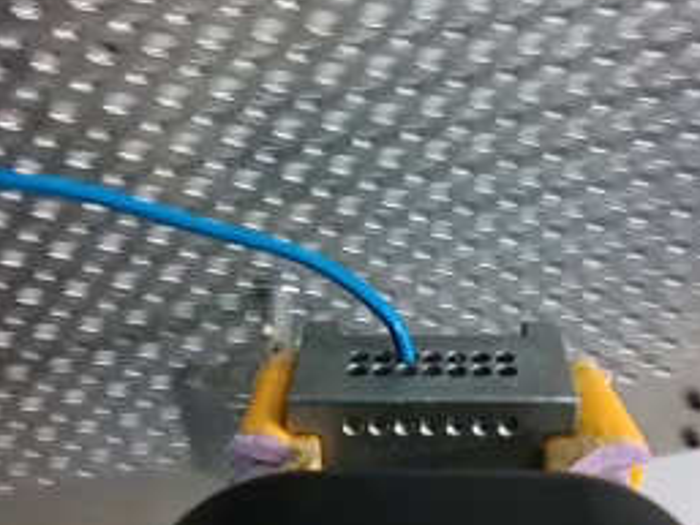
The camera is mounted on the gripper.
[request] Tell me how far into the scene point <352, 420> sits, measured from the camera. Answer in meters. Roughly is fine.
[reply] about 0.11 m
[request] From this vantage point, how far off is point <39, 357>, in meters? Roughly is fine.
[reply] about 0.38 m
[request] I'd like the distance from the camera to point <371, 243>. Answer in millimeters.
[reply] about 356 mm
